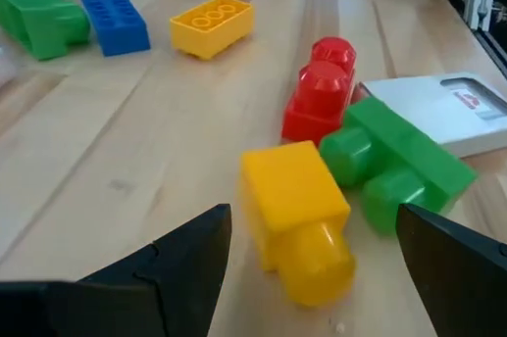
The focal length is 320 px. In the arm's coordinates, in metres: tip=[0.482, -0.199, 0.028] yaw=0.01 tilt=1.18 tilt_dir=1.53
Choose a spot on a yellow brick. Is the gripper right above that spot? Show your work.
Yellow brick: at (293, 219)
Where the gripper would land: (319, 218)
Gap right in the picture ≈ -0.009 m
Gap up in the picture ≈ -0.001 m
Picture right, in the arm's axes = (cos(yaw), sin(yaw)) = (cos(0.01), sin(0.01)) = (1.000, 0.010)
Picture up, in the arm's axes = (-sin(yaw), cos(yaw)) = (-0.010, 1.000)
Move = gap right × picture right + gap up × picture up = -0.009 × (1.000, 0.010) + (-0.001) × (-0.010, 1.000) = (-0.009, -0.001) m
Target = tip + move = (0.482, -0.199) + (-0.009, -0.001) = (0.473, -0.200) m
Distance to move = √((-0.009)² + (-0.001)²) = 0.009 m
Lined up (within 0.02 m)? 0.009 < 0.02, so yes
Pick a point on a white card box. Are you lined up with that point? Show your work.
White card box: at (445, 112)
Where the gripper would land: (319, 218)
Gap right in the picture ≈ 0.080 m
Gap up in the picture ≈ 0.086 m
Picture right, in the arm's axes = (cos(yaw), sin(yaw)) = (cos(0.01), sin(0.01)) = (1.000, 0.010)
Picture up, in the arm's axes = (-sin(yaw), cos(yaw)) = (-0.010, 1.000)
Move = gap right × picture right + gap up × picture up = 0.080 × (1.000, 0.010) + 0.086 × (-0.010, 1.000) = (0.079, 0.087) m
Target = tip + move = (0.482, -0.199) + (0.079, 0.087) = (0.561, -0.112) m
Distance to move = √(0.079² + 0.087²) = 0.118 m
Lined up (within 0.02 m)? 0.118 ≥ 0.02, so no
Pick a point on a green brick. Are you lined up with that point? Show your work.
Green brick: at (396, 166)
Where the gripper would land: (319, 218)
Gap right in the picture ≈ 0.036 m
Gap up in the picture ≈ 0.035 m
Picture right, in the arm's axes = (cos(yaw), sin(yaw)) = (cos(0.01), sin(0.01)) = (1.000, 0.010)
Picture up, in the arm's axes = (-sin(yaw), cos(yaw)) = (-0.010, 1.000)
Move = gap right × picture right + gap up × picture up = 0.036 × (1.000, 0.010) + 0.035 × (-0.010, 1.000) = (0.036, 0.035) m
Target = tip + move = (0.482, -0.199) + (0.036, 0.035) = (0.518, -0.164) m
Distance to move = √(0.036² + 0.035²) = 0.050 m
Lined up (within 0.02 m)? 0.050 ≥ 0.02, so no
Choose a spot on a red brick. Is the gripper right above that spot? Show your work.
Red brick: at (317, 87)
Where the gripper would land: (319, 218)
Gap right in the picture ≈ 0.002 m
Gap up in the picture ≈ 0.076 m
Picture right, in the arm's axes = (cos(yaw), sin(yaw)) = (cos(0.01), sin(0.01)) = (1.000, 0.010)
Picture up, in the arm's axes = (-sin(yaw), cos(yaw)) = (-0.010, 1.000)
Move = gap right × picture right + gap up × picture up = 0.002 × (1.000, 0.010) + 0.076 × (-0.010, 1.000) = (0.001, 0.076) m
Target = tip + move = (0.482, -0.199) + (0.001, 0.076) = (0.483, -0.123) m
Distance to move = √(0.001² + 0.076²) = 0.076 m
Lined up (within 0.02 m)? 0.076 ≥ 0.02, so no
